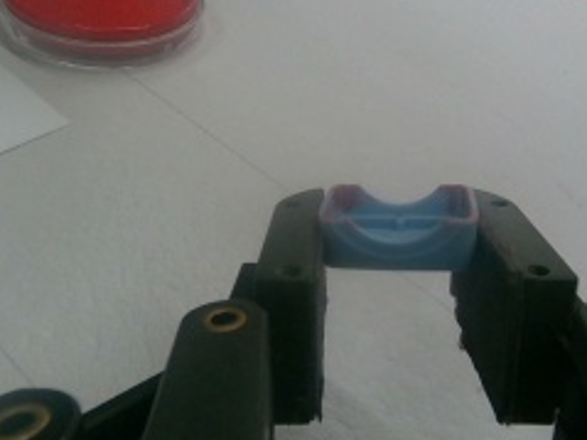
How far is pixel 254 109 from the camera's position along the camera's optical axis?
20.9 centimetres

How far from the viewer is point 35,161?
17.5cm

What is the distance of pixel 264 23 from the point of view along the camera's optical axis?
0.253 metres

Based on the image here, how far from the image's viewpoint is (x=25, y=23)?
0.205 meters

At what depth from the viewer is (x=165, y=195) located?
173 mm

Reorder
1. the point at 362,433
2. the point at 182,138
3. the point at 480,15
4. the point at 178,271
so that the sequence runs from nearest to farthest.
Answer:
the point at 362,433, the point at 178,271, the point at 182,138, the point at 480,15

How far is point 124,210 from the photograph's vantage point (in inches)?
6.58

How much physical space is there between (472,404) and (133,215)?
0.111 metres

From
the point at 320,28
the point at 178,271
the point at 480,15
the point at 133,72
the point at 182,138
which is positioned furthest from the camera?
the point at 480,15

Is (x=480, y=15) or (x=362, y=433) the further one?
(x=480, y=15)

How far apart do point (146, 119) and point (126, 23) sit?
46 millimetres

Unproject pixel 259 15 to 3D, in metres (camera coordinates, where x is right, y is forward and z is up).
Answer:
(-0.016, 0.257, 0.099)

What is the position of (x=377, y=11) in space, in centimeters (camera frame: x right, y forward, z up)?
(4.5, 27.9, 11.2)

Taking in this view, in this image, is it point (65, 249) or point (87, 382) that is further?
point (65, 249)

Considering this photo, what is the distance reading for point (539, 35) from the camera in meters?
0.290

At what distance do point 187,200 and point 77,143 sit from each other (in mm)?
43

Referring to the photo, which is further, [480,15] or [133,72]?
[480,15]

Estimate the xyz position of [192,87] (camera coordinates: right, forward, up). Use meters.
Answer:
(-0.039, 0.212, 0.052)

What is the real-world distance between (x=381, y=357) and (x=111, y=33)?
0.154 meters

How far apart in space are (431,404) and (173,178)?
105mm

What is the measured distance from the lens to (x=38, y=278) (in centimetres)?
14.8

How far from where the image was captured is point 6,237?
0.508 feet
